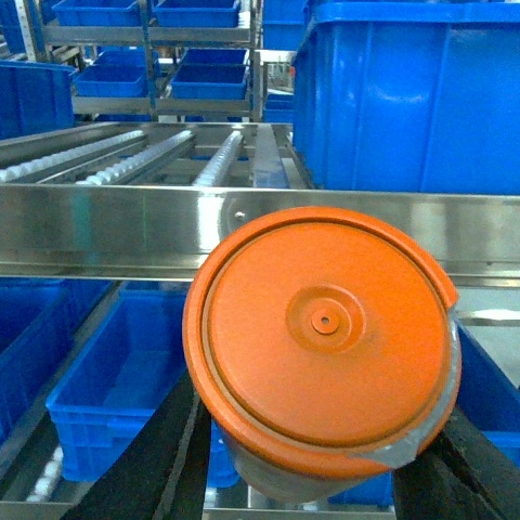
What would you say the width of the orange cap is?
=> That'd be about 4.1 cm.
What depth would a depth sensor at the camera report for the orange cap?
=> It's about 6.6 cm away.
